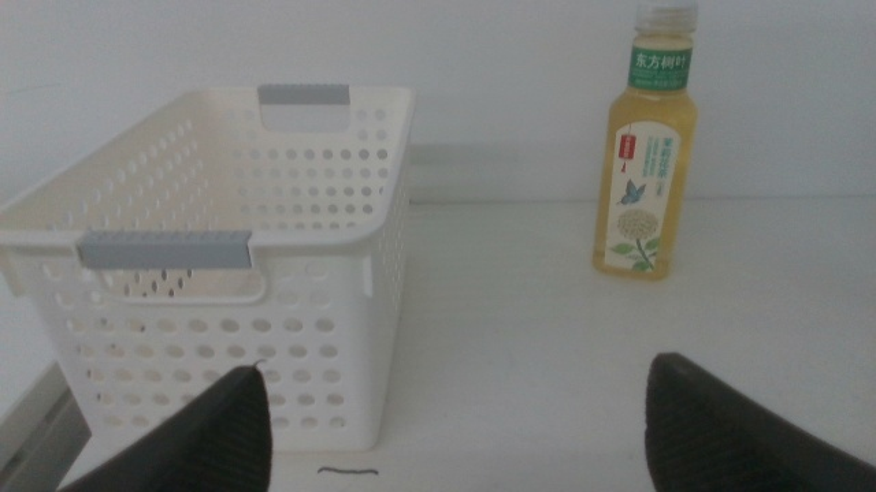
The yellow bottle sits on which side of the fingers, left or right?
Right
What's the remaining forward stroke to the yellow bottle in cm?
34.1 cm
